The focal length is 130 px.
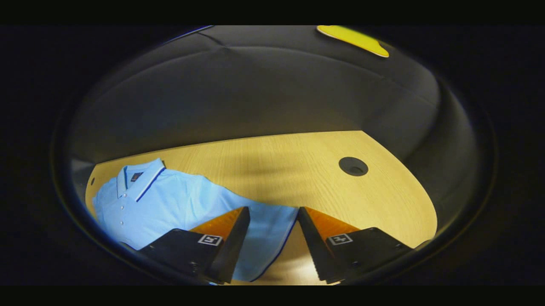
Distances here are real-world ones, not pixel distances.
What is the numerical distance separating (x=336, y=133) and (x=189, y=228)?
38.2 centimetres

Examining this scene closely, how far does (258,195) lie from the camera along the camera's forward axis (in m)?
0.17

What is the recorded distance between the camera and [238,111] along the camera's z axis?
0.22 meters

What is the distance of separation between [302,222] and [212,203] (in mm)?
121

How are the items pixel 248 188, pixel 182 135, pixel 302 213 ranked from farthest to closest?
pixel 182 135 > pixel 248 188 > pixel 302 213

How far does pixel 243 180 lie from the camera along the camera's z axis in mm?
188

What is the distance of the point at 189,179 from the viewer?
0.18m

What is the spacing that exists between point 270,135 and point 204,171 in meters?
0.17

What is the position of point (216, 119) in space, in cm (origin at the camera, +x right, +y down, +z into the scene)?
(-11.3, -9.9, 22.4)

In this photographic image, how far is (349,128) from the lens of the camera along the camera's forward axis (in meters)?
0.31

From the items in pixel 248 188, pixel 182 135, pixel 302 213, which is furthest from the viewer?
pixel 182 135

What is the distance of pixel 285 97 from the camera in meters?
0.21

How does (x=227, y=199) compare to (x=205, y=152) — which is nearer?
(x=227, y=199)

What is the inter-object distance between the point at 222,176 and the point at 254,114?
5.71 inches

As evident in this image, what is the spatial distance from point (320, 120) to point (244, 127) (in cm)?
17.5

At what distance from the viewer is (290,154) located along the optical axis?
232 mm

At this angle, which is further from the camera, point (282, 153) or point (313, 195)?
point (282, 153)

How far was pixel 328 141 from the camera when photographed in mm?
266

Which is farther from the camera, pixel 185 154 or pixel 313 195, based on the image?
pixel 185 154

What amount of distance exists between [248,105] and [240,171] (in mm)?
136

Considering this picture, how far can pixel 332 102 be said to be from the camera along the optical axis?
223 millimetres

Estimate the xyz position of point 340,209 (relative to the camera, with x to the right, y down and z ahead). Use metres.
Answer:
(0.089, 0.069, 0.141)

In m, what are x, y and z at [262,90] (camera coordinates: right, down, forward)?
(-0.018, -0.145, 0.191)
